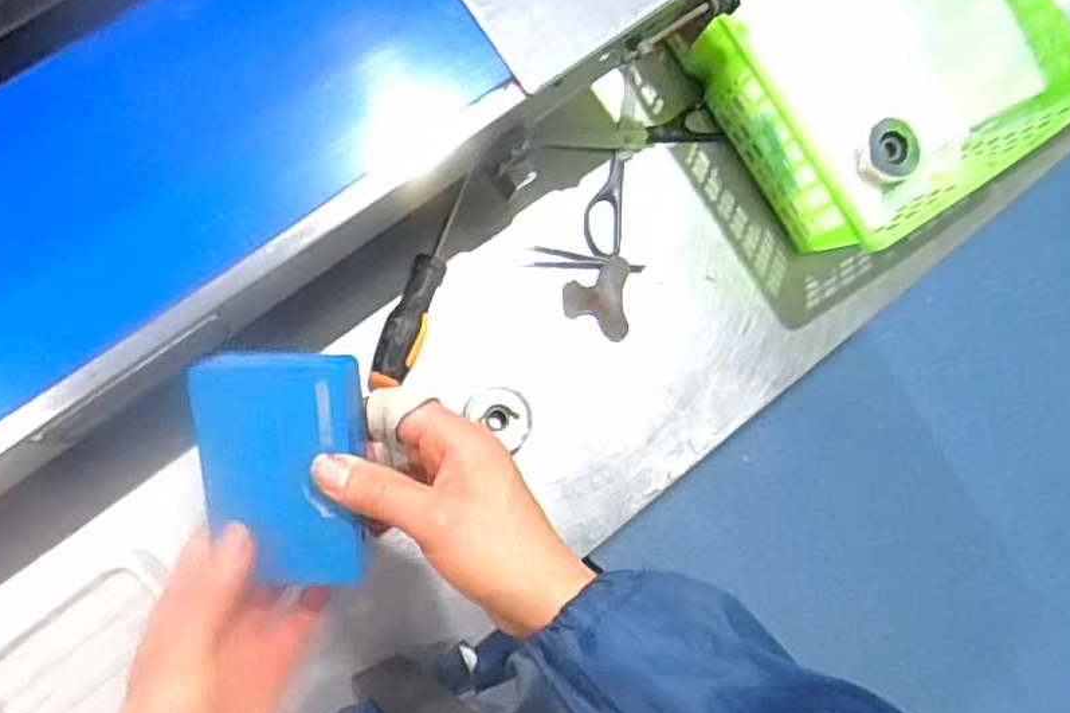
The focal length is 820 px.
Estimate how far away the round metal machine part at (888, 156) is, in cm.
61.5
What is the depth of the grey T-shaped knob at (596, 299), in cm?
60.0
